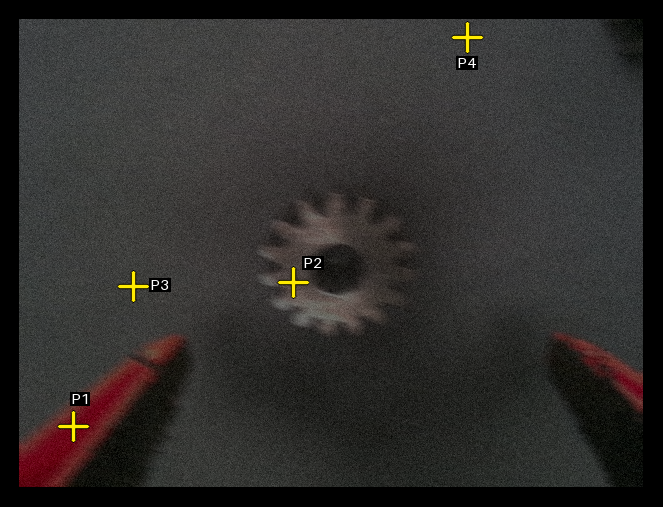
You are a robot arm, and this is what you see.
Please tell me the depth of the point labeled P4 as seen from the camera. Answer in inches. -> 4.4 in.
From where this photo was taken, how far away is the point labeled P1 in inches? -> 2.6 in.
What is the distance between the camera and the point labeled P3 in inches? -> 5.2 in.
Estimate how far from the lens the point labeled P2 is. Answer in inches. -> 4.3 in.
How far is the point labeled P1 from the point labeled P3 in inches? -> 2.9 in.
